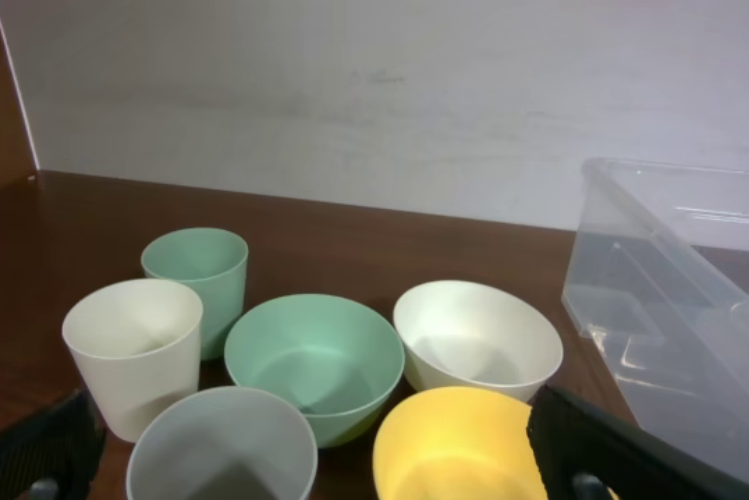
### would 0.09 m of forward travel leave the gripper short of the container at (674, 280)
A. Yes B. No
A.

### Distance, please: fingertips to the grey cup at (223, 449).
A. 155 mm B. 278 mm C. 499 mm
A.

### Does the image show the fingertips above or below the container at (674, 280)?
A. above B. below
B.

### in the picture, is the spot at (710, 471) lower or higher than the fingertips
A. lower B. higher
A.

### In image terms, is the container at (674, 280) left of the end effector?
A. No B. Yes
A.

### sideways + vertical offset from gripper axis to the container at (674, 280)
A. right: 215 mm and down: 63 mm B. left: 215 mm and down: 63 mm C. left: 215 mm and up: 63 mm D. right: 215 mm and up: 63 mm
A.

